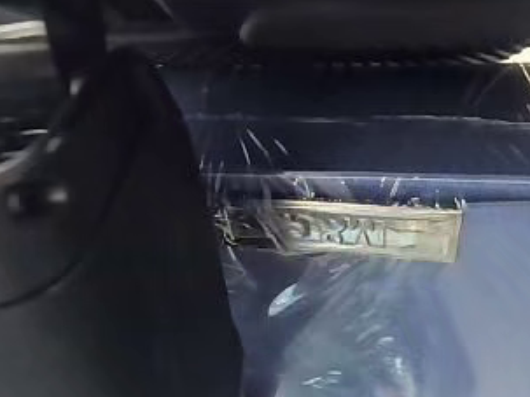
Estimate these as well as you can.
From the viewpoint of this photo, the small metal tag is 8 centimeters away.
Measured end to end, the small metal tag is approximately 4 centimeters.
